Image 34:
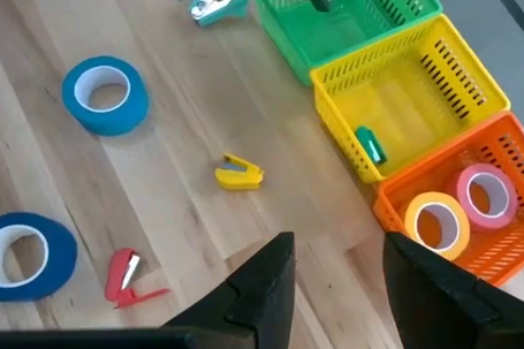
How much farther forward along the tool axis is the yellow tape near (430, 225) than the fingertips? 21.0 cm.
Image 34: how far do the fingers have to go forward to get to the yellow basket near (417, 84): 30.1 cm.
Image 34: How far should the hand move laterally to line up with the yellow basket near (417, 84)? Right 10.0 cm.
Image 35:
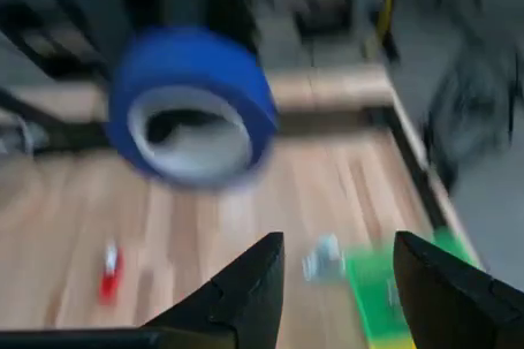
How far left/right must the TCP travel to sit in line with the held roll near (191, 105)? Left 5.4 cm.
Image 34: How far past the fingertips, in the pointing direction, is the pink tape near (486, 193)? 22.9 cm.
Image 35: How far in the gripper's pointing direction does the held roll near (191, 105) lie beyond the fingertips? 4.4 cm.
